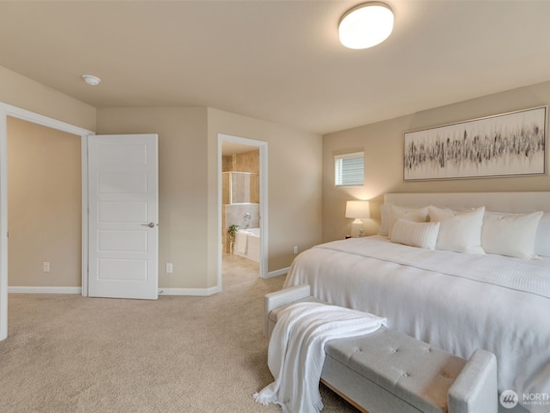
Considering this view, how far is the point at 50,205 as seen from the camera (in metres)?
3.36

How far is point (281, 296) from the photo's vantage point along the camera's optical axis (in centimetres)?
202

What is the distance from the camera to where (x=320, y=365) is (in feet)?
4.78

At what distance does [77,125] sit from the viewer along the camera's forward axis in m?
3.08

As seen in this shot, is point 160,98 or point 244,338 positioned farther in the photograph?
point 160,98

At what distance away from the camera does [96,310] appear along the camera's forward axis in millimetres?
2853

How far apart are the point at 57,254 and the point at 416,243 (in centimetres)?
425

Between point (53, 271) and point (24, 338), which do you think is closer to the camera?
point (24, 338)

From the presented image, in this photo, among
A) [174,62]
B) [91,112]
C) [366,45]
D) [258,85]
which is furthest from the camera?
[91,112]

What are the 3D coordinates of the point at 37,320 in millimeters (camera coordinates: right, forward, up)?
(-2342, 2620, -1127)

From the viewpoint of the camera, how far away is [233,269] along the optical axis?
15.2ft

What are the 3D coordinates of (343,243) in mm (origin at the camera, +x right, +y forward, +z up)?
(726, 2747, -390)

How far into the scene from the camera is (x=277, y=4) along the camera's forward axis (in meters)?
1.55

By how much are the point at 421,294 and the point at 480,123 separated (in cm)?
250

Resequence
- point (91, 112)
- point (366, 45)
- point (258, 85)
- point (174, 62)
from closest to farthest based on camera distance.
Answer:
1. point (366, 45)
2. point (174, 62)
3. point (258, 85)
4. point (91, 112)

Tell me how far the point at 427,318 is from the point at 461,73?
226 cm

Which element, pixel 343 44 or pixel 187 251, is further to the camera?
pixel 187 251

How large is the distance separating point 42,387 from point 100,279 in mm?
1677

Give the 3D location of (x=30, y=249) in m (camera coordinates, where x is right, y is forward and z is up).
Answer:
(-3.11, 3.39, -0.54)

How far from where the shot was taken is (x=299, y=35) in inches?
72.7

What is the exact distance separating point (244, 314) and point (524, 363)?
2.21m

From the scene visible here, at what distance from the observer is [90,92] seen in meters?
2.84

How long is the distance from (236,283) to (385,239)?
2.15m
